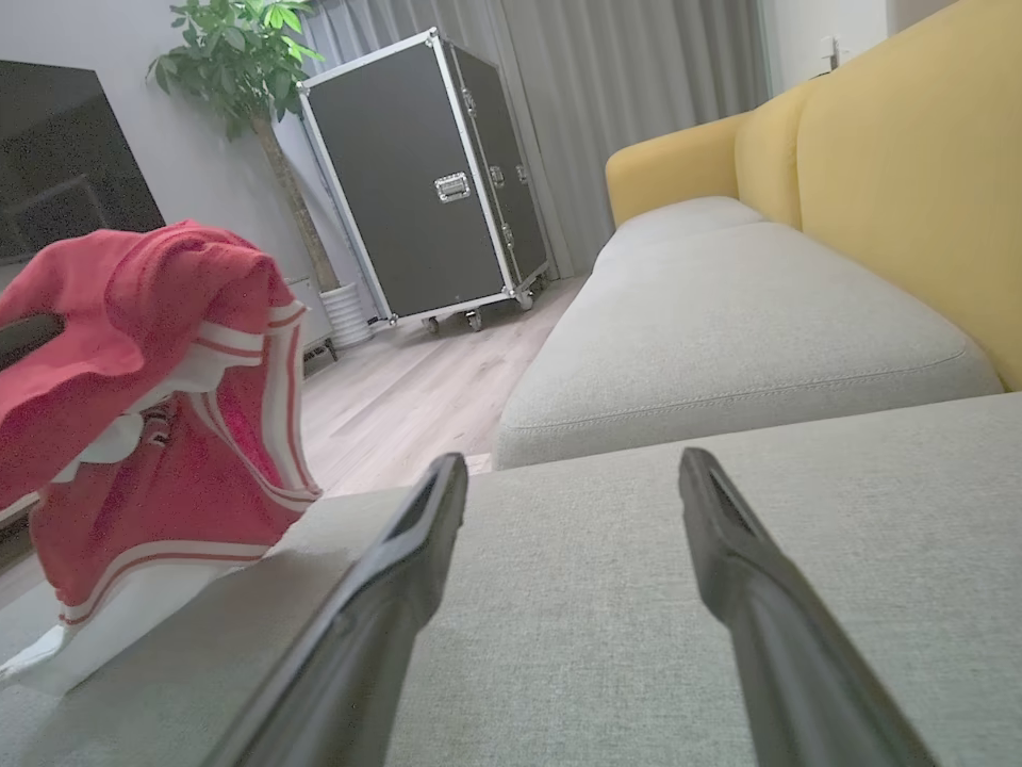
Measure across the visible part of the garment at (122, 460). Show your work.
True size ≈ 18.5 cm
Opposite edges: (5, 289), (208, 584)
Size in the image = √((208 - 5)² + (584 - 289)²) = 358 px
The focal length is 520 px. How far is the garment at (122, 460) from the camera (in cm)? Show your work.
Distance = focal length · true size / size in the image = 520 · 18.5 / 358 = 26.9 cm
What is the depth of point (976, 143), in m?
0.535
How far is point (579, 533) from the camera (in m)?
0.315
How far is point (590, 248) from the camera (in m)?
3.595
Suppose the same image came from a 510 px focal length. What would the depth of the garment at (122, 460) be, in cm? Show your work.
Distance = focal length · true size / size in the image = 510 · 18.5 / 358 = 26.4 cm
